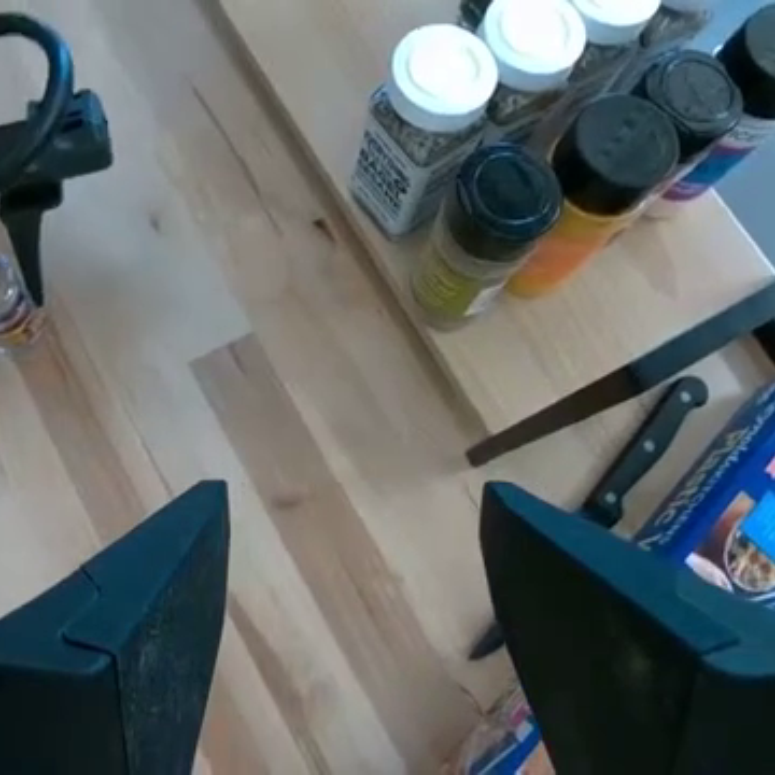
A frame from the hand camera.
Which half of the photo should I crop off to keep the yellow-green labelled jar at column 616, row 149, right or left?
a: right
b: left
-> b
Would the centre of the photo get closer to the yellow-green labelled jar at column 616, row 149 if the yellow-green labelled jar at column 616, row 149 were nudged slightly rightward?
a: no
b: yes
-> a
